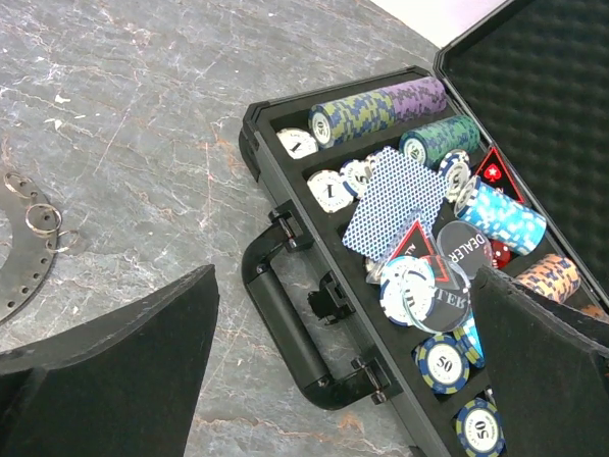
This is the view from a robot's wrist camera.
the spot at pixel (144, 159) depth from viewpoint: 0.381 m
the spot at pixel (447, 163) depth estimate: 0.366 m
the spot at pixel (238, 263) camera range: 0.361 m
